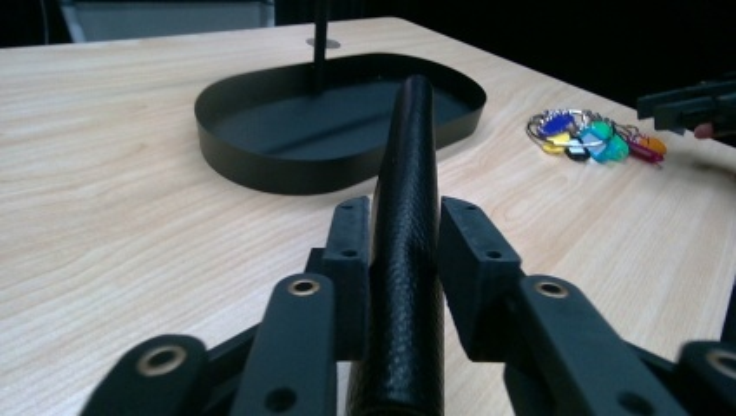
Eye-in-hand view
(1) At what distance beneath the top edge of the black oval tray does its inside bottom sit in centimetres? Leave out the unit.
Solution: 2.9
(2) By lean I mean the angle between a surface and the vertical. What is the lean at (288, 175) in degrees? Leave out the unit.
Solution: 1
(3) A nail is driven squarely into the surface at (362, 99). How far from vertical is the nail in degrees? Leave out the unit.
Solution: 1
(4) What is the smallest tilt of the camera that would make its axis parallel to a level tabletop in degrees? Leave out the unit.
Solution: 39
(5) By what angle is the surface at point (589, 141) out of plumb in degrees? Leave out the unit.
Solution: 61
